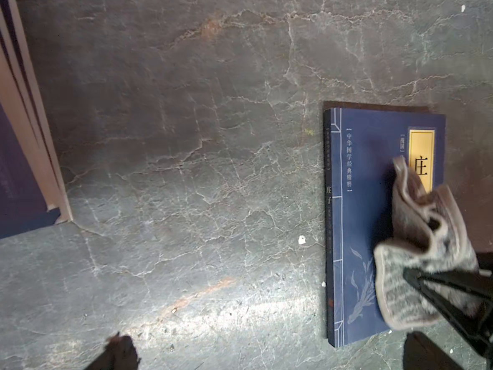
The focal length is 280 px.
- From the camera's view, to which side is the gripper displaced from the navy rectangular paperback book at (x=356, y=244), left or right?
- Left
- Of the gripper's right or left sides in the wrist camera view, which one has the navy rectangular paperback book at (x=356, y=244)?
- Right
